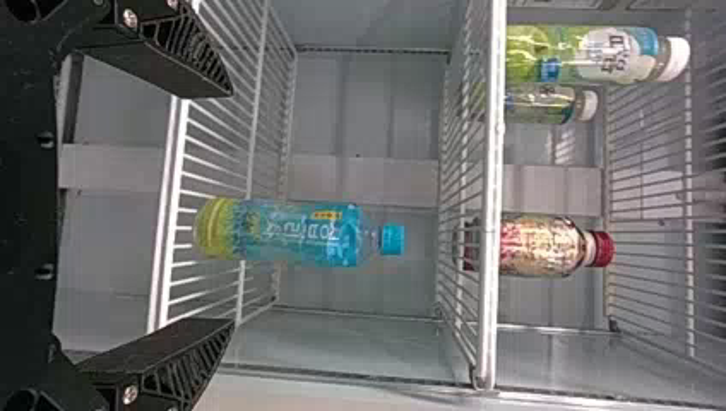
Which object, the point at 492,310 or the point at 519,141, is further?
the point at 519,141

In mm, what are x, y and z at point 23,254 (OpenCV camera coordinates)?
(-71, 10, 76)

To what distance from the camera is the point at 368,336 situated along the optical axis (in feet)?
1.670

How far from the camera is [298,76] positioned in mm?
698

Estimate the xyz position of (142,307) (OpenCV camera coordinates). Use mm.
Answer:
(-385, 177, 630)

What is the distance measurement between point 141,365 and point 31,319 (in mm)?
52

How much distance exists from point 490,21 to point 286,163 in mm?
430

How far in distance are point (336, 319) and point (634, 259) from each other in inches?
19.64

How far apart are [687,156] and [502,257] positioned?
30.5cm

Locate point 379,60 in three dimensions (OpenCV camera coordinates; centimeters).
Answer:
(1.9, -26.5, 68.8)

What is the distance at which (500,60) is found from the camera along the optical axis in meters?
0.324

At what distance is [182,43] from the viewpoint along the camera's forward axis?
0.449ft

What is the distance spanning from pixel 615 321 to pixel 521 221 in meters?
0.378

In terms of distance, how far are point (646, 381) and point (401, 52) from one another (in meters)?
0.579

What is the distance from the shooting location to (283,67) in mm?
664

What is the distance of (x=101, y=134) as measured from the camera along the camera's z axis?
2.435 ft

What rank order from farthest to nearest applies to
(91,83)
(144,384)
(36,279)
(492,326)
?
(91,83) → (492,326) → (144,384) → (36,279)

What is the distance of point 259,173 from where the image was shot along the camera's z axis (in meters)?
0.662

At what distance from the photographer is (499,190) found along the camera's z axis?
0.319 m

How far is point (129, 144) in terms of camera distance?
2.408ft

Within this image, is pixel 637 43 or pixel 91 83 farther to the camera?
pixel 91 83

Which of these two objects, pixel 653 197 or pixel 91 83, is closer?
pixel 653 197

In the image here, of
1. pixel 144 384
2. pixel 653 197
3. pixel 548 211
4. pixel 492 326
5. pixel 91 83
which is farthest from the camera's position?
pixel 91 83
